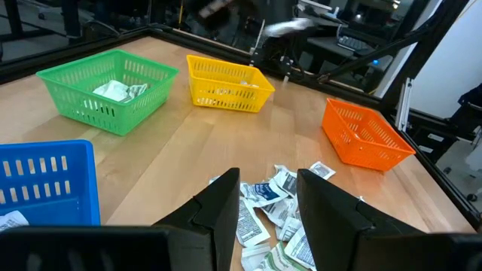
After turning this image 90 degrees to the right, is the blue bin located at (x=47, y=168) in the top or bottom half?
top
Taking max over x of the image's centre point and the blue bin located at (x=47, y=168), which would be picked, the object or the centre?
the centre
